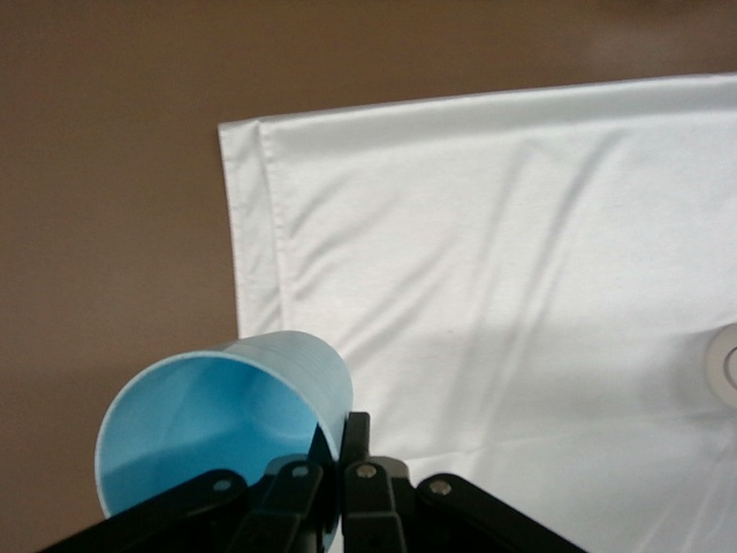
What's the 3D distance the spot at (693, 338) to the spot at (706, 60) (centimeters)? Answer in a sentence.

The vector from the spot at (693, 338) to the spot at (706, 60) has a length of 28.6 centimeters.

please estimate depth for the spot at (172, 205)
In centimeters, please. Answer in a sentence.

The distance between the lens and the spot at (172, 205) is 43.6 centimeters.

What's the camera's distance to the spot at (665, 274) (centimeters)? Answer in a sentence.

Measured from the camera, the spot at (665, 274) is 44.2 centimeters away.

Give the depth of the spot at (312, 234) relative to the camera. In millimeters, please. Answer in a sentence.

Seen from the camera, the spot at (312, 234) lies at a depth of 436 millimeters.

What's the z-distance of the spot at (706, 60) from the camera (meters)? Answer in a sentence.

From the viewpoint of this photo, the spot at (706, 60) is 0.457 meters away.

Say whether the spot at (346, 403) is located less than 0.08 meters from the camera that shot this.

no

